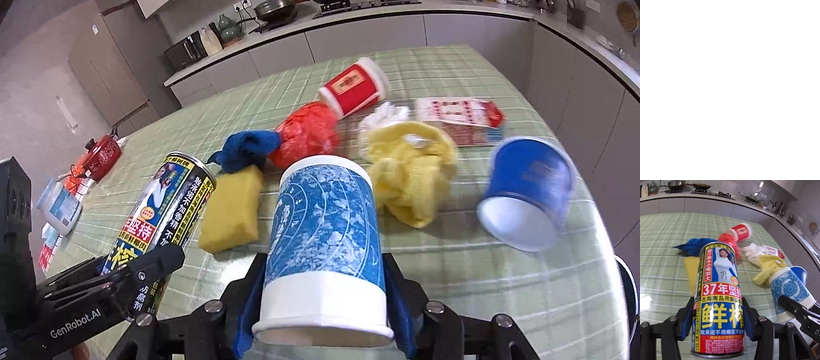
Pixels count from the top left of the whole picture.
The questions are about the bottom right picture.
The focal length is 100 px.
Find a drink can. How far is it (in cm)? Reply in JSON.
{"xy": [718, 293], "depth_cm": 8.5}
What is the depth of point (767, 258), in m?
0.245
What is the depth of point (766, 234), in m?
0.492
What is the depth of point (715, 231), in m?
0.371
